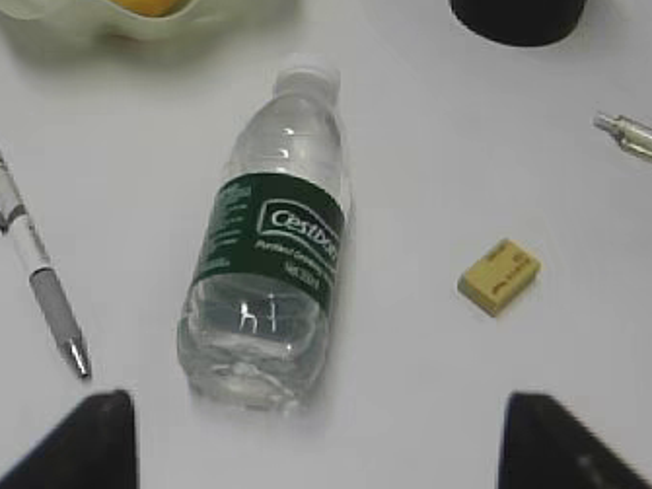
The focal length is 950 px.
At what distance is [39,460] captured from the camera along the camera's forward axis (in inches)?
3.86

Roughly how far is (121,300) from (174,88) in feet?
0.449

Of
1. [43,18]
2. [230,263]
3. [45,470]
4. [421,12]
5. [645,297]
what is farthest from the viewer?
[421,12]

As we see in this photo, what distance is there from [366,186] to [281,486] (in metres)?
0.160

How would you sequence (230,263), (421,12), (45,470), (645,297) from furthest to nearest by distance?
(421,12) > (645,297) > (230,263) > (45,470)

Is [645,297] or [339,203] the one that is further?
[645,297]

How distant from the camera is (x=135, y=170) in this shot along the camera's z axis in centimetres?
46.5

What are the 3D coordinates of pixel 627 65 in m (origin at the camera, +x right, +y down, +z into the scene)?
(0.168, -0.100, 0.538)

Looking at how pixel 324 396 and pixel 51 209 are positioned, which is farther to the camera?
pixel 51 209

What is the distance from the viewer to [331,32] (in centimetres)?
54.0

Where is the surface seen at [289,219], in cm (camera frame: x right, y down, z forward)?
(-1.5, -1.0, 38.1)

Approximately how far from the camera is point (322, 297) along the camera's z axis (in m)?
0.374

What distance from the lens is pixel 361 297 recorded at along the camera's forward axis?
427 millimetres

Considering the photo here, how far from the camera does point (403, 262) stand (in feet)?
1.447

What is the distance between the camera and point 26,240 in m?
0.429

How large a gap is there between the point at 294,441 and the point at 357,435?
0.025 meters

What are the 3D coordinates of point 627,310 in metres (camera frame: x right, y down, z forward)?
(0.134, 0.029, 0.434)

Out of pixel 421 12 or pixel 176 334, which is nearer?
pixel 176 334

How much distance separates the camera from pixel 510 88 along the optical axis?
519 mm

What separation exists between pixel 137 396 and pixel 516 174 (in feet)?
0.711

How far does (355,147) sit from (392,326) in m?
0.108

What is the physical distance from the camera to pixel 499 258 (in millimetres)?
433

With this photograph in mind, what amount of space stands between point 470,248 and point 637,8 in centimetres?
21.9
